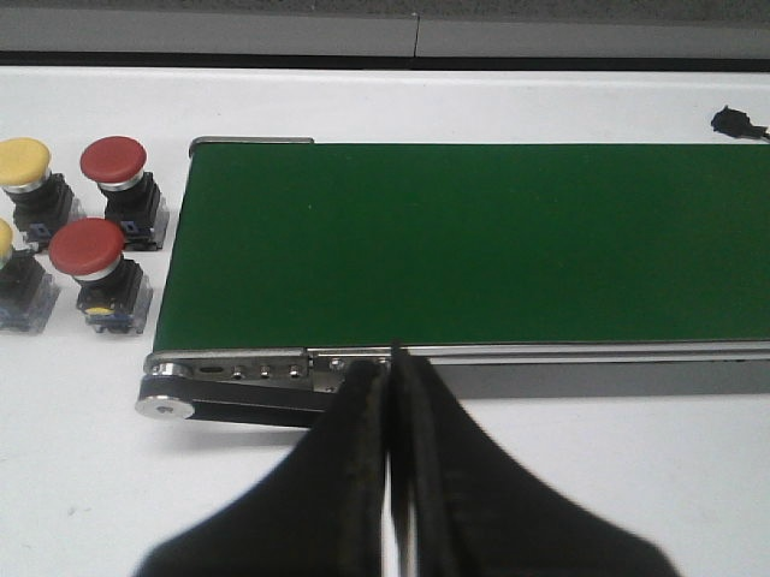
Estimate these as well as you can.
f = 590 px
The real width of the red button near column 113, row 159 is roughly 3.8 centimetres.
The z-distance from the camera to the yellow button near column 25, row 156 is 36.7 centimetres.
